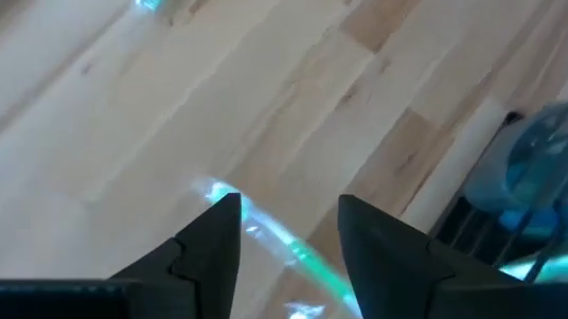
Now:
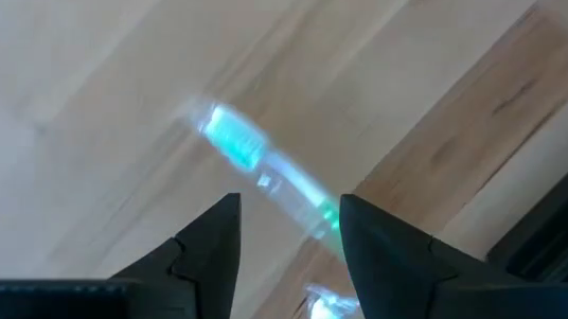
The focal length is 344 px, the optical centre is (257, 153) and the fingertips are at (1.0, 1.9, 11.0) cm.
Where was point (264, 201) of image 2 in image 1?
[251, 243]
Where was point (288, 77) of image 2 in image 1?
[263, 160]
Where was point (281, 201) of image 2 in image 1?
[263, 243]
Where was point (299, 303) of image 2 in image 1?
[281, 318]
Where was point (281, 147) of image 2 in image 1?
[261, 208]
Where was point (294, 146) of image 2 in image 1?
[270, 206]
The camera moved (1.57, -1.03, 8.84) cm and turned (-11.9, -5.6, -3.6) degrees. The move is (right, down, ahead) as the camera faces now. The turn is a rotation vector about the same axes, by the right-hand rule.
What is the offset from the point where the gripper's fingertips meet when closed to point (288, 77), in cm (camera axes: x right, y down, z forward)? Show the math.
Match in image 1: (263, 160)
Lens distortion: small
Corrected for the turn = (263, 160) rotated by (11.9, 5.6, 3.6) degrees = (299, 89)
Shift in y = 89 - 77 = 12 px
Pixels from centre = 89 - 153 = -64 px
Depth = (focal length × move down - pixels from centre × move ahead) / shift = (344 × (-1.03) - (-64) × 8.84) / 12 = (-354.32 - (-565.76)) / 12 = 211.44 / 12 = 17.6 cm
Right of the camera = (x - centre x) × depth / focal length = (288 - 257) × 17.6 / 344 = 1.6 cm
Down from the camera = (y - centre y) × depth / focal length = (77 - 153) × 17.6 / 344 = -3.9 cm
Offset = (right, down, depth) - fingertips = (1.6, -3.9, 17.6) - (1.0, 1.9, 11.0) = (0.6, -5.8, 6.6) cm
Would closing now pinch that exact spot? no
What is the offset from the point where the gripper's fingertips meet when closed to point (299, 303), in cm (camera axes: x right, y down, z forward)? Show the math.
Match in image 1: (281, 318)
Lens distortion: small
Corrected for the turn = (281, 318) rotated by (11.9, 5.6, 3.6) degrees = (305, 240)
Shift in y = 240 - 303 = -63 px
Pixels from centre = 240 - 153 = 87 px
Depth = (focal length × move down - pixels from centre × move ahead) / shift = (344 × (-1.03) - 87 × 8.84) / (-63) = (-354.32 - 769.08) / (-63) = -1123.4 / (-63) = 17.8 cm
Right of the camera = (x - centre x) × depth / focal length = (299 - 257) × 17.8 / 344 = 2.2 cm
Down from the camera = (y - centre y) × depth / focal length = (303 - 153) × 17.8 / 344 = 7.8 cm
Offset = (right, down, depth) - fingertips = (2.2, 7.8, 17.8) - (1.0, 1.9, 11.0) = (1.2, 5.9, 6.8) cm
Would closing now pinch that exact spot? no
